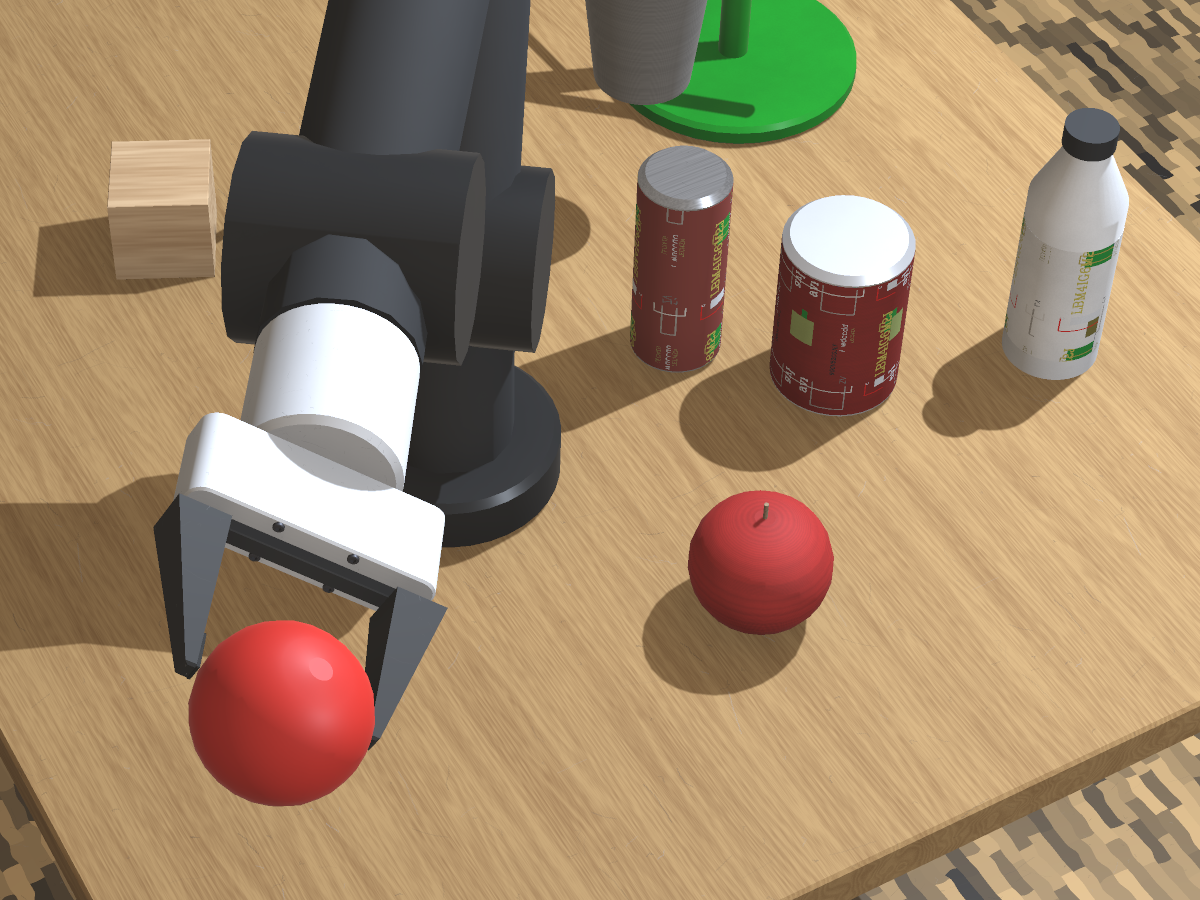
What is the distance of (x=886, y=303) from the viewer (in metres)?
1.605

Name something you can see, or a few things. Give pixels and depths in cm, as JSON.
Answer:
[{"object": "bottle", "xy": [1067, 252], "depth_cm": 162.0}]

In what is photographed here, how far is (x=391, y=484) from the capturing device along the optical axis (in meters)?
1.215

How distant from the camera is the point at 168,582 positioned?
1.145m

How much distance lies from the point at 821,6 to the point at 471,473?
0.491 metres

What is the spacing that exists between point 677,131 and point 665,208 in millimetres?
245

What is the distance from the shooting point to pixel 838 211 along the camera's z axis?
162.3 centimetres

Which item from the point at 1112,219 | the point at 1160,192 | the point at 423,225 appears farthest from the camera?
the point at 1160,192

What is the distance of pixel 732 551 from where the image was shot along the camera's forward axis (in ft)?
4.950

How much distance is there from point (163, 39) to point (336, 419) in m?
0.757

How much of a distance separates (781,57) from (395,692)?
81.2cm

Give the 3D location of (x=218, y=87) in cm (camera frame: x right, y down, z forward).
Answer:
(-24.3, -23.1, 185.3)

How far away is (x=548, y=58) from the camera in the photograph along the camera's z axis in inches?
74.06

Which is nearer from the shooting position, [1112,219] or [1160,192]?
[1112,219]

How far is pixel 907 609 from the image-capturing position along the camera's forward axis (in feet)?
5.148

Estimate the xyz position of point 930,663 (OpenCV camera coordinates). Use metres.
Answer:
(0.175, 0.113, 1.544)

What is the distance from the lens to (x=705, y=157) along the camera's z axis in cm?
161.5
